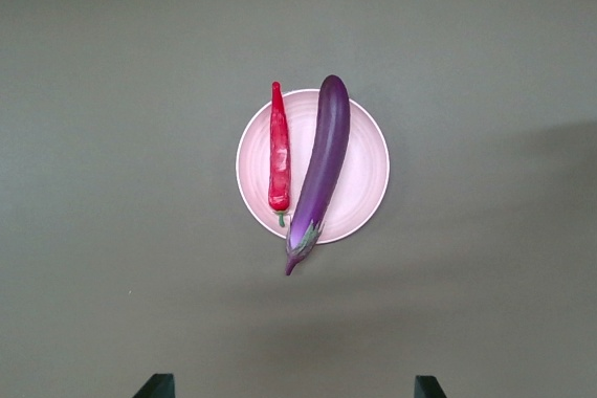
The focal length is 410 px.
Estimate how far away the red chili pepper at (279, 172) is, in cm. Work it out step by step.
Actual span ≈ 17.2 cm
Opposite edges: (279, 83), (279, 221)
Apparent span = 221 - 83 = 138 px
Depth = focal length * actual span / apparent span = 410 * 17.2 / 138 = 51.1 cm
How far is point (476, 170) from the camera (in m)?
0.540
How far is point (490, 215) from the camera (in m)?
0.546
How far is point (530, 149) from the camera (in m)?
0.535
